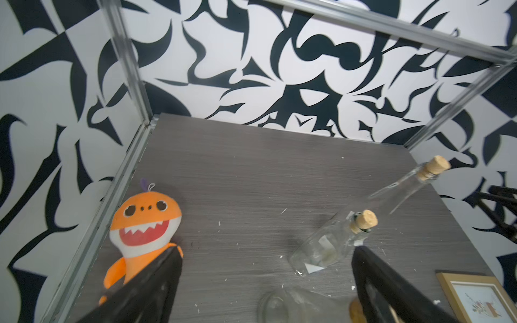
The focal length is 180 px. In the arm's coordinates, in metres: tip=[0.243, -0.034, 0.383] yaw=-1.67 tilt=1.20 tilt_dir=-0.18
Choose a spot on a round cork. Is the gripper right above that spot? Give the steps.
Round cork: at (367, 221)
Spot straight below the gripper: (225, 307)
Error right in the picture ≈ 0.170 m
Error up in the picture ≈ 0.076 m
Picture right, in the arm's axes = (cos(yaw), sin(yaw)) = (cos(-1.67), sin(-1.67)) = (-0.099, -0.995)
Picture up, in the arm's axes = (-sin(yaw), cos(yaw)) = (0.995, -0.099)
Move = error right × picture right + error up × picture up = 0.170 × (-0.099, -0.995) + 0.076 × (0.995, -0.099) = (0.059, -0.177) m
New position = tip + move = (0.243, -0.034) + (0.059, -0.177) = (0.302, -0.211) m
Distance to move = √(0.059² + (-0.177)²) = 0.187 m
Lined up (within 0.02 m)? 0.187 ≥ 0.02, so no
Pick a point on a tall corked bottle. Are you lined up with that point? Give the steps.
Tall corked bottle: at (329, 245)
Spot straight below the gripper: (225, 307)
Error right in the picture ≈ 0.158 m
Error up in the picture ≈ 0.072 m
Picture right, in the arm's axes = (cos(yaw), sin(yaw)) = (cos(-1.67), sin(-1.67)) = (-0.099, -0.995)
Picture up, in the arm's axes = (-sin(yaw), cos(yaw)) = (0.995, -0.099)
Move = error right × picture right + error up × picture up = 0.158 × (-0.099, -0.995) + 0.072 × (0.995, -0.099) = (0.056, -0.164) m
New position = tip + move = (0.243, -0.034) + (0.056, -0.164) = (0.299, -0.198) m
Distance to move = √(0.056² + (-0.164)²) = 0.173 m
Lined up (within 0.02 m)? 0.173 ≥ 0.02, so no
